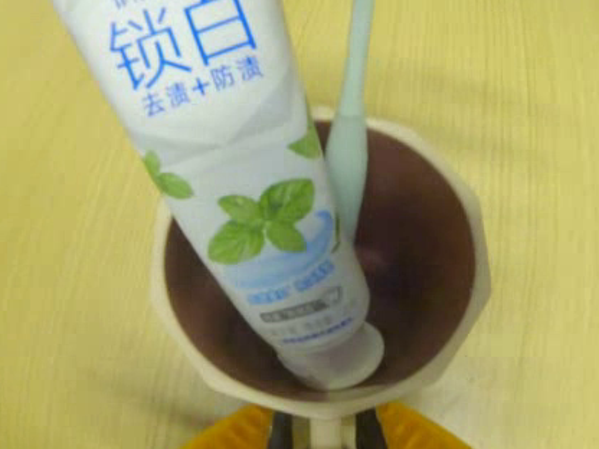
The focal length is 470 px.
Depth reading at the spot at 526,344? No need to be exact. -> 169 millimeters from the camera.
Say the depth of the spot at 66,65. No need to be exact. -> Roughly 232 millimeters from the viewpoint.
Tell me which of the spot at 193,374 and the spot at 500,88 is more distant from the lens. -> That would be the spot at 500,88.
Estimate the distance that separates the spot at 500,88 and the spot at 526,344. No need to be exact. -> Roughly 138 millimeters in a straight line.
